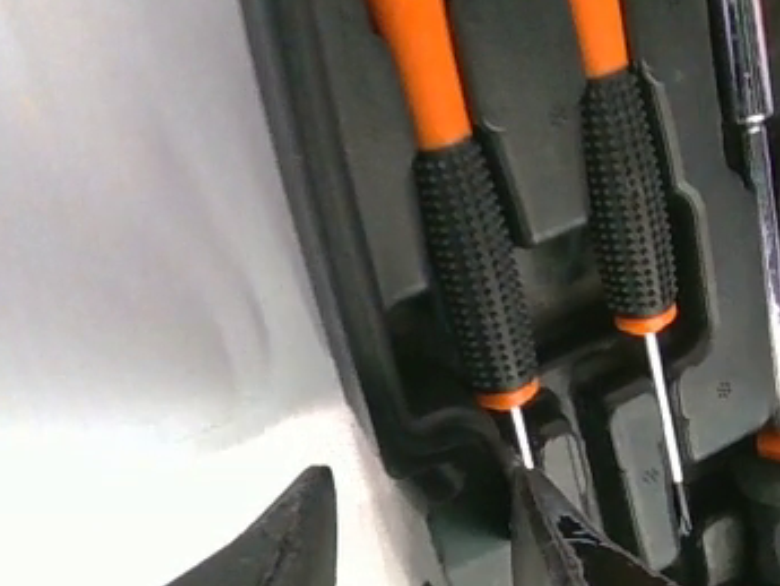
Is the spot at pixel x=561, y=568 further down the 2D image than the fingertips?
yes
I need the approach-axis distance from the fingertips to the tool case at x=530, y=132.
about 36 mm
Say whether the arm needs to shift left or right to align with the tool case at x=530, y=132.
right
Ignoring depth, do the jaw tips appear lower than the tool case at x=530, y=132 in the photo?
yes
